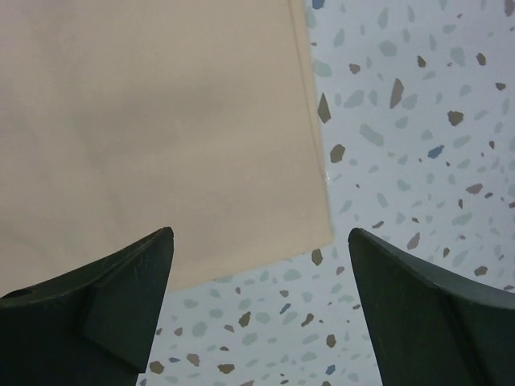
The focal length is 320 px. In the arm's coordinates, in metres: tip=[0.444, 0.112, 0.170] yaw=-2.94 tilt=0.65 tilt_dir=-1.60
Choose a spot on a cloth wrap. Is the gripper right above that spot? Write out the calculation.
Cloth wrap: at (161, 137)
Going straight down, the gripper lands at: (234, 178)
Error right in the picture ≈ -0.063 m
Error up in the picture ≈ 0.037 m
Picture right, in the arm's axes = (cos(yaw), sin(yaw)) = (cos(-2.94), sin(-2.94)) = (-0.980, -0.200)
Picture up, in the arm's axes = (-sin(yaw), cos(yaw)) = (0.200, -0.980)
Move = error right * picture right + error up * picture up = -0.063 * (-0.980, -0.200) + 0.037 * (0.200, -0.980) = (0.069, -0.024) m
New position = tip + move = (0.444, 0.112) + (0.069, -0.024) = (0.513, 0.088) m
Distance to move = sqrt(0.069^2 + (-0.024)^2) = 0.073 m
Lined up (within 0.02 m)? 0.073 >= 0.02, so no
